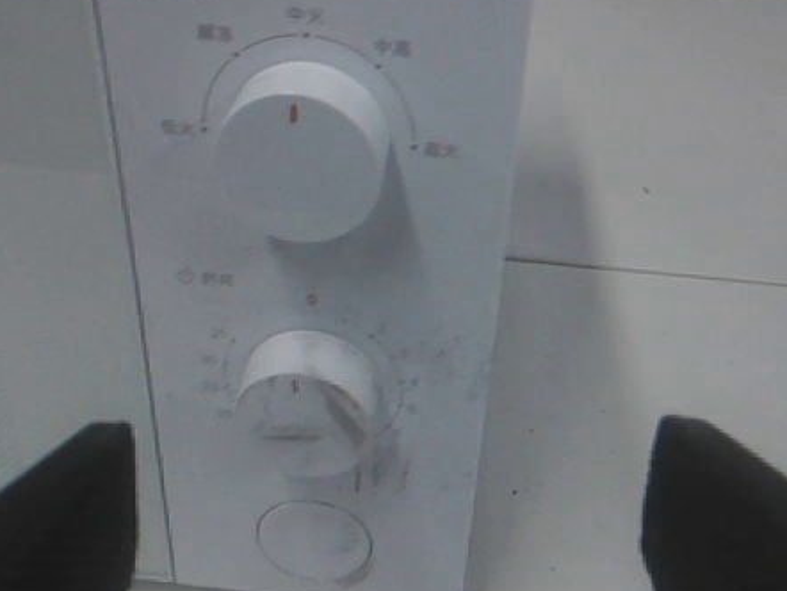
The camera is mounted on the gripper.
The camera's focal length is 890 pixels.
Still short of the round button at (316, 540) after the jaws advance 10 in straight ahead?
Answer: No.
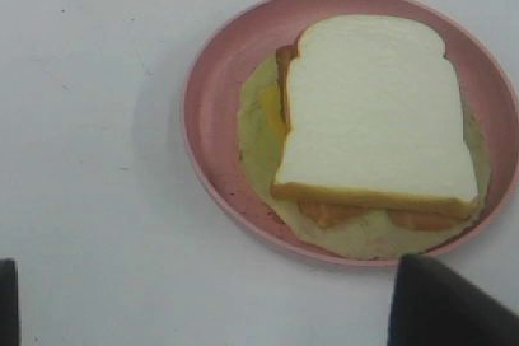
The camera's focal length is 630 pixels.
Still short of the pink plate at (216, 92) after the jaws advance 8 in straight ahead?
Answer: Yes.
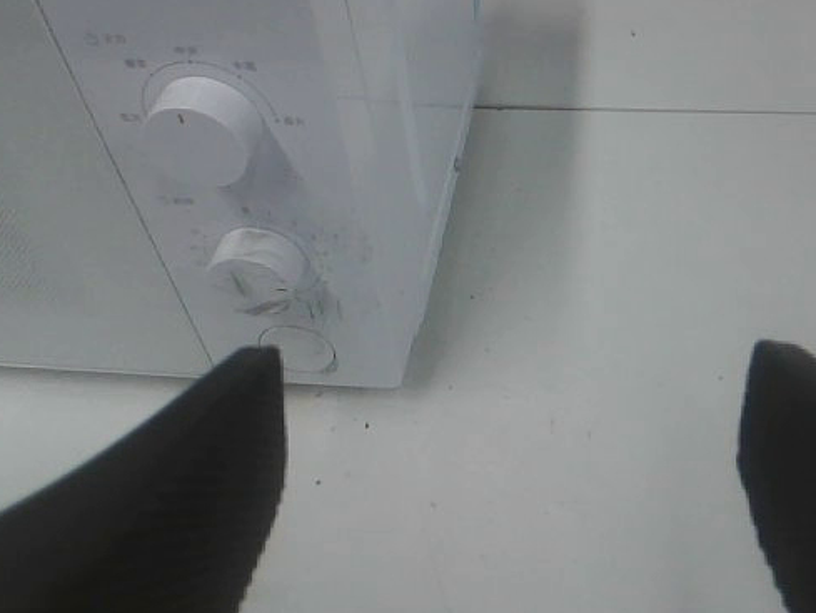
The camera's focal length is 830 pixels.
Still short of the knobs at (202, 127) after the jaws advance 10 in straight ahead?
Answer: No.
